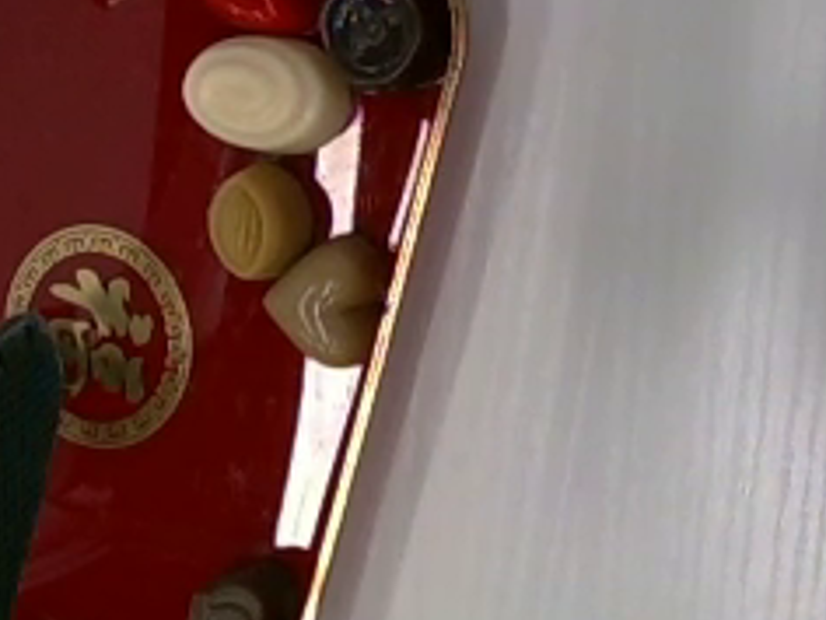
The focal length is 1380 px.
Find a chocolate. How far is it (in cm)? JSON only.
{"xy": [383, 22], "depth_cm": 28.8}
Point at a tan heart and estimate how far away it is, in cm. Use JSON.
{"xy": [327, 302], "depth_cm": 30.1}
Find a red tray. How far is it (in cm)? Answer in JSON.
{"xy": [1, 145], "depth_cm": 34.3}
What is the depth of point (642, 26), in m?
0.286
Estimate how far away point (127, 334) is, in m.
0.333
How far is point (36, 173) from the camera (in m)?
0.339
